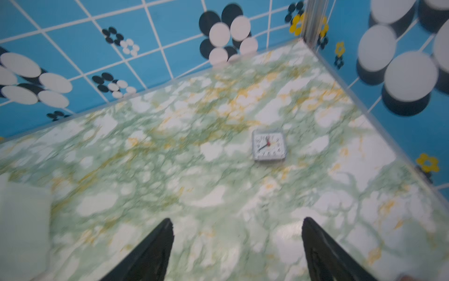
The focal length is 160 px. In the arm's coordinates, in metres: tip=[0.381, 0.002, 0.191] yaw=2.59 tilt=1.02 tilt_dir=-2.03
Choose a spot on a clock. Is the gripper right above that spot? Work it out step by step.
Clock: at (268, 146)
Spot straight below the gripper: (245, 233)
Error right in the image: about 0.050 m
Error up in the image: about 0.126 m
Image right, in the arm's axes = (cos(yaw), sin(yaw)) = (cos(2.59), sin(2.59)) = (-0.852, 0.524)
Image up, in the arm's axes = (-sin(yaw), cos(yaw)) = (-0.524, -0.852)
Move = error right * image right + error up * image up = 0.050 * (-0.852, 0.524) + 0.126 * (-0.524, -0.852) = (-0.109, -0.081) m
Target = tip + move = (0.381, 0.002) + (-0.109, -0.081) = (0.272, -0.079) m
Distance to move = sqrt((-0.109)^2 + (-0.081)^2) = 0.136 m
Lined up (within 0.02 m)? 0.136 >= 0.02, so no
